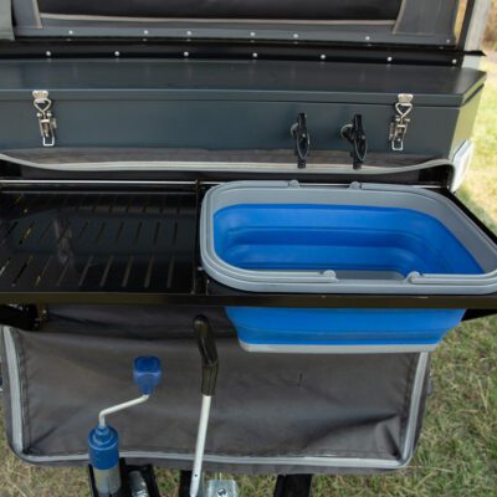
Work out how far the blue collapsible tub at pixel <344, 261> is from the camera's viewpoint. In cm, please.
About 102.2 centimeters.
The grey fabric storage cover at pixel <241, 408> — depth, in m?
About 1.114 meters.
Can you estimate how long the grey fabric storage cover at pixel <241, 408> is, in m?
About 0.687 meters.
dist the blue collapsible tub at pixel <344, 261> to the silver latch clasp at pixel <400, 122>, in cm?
About 21.9 centimeters.
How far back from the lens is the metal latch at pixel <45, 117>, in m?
About 0.957 meters.
